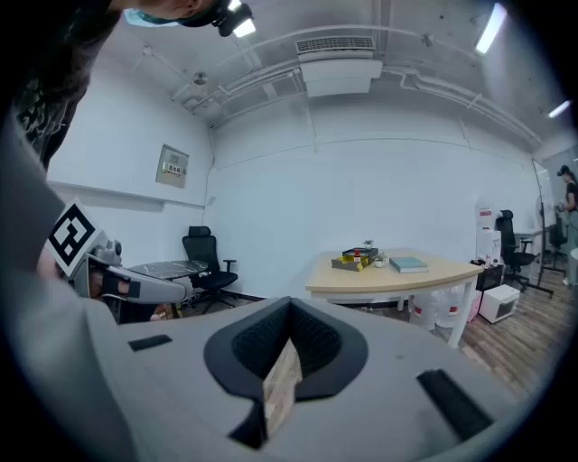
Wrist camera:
What's the z-distance of the point at column 320, row 218 from the camera, in feet? 5.4 feet.
From where the camera stands, is the point at column 306, row 161 or the point at column 369, row 254 closer? The point at column 369, row 254.
Report the depth value at the point at column 245, row 205. Use feet. 6.5 feet.
Please tell me the depth of the point at column 228, row 207 as seen from the camera. Use feet. 6.8 feet.
